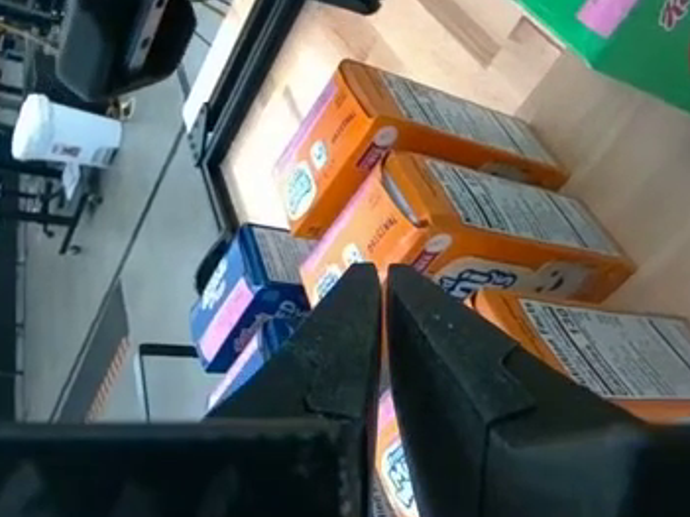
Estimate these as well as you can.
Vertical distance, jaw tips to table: 195 mm
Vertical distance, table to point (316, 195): 117 mm
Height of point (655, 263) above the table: 0 mm
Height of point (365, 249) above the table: 122 mm
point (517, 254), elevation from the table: 71 mm
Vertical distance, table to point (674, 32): 98 mm
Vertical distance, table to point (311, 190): 118 mm
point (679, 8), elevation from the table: 103 mm
